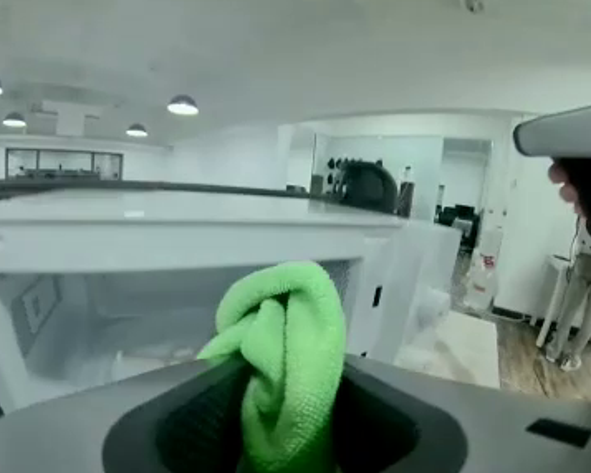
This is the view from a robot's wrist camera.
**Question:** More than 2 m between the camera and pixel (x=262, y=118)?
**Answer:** yes

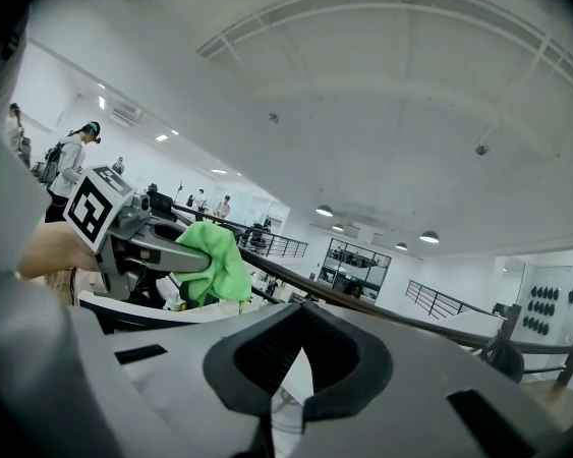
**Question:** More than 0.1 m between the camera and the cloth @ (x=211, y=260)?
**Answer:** yes

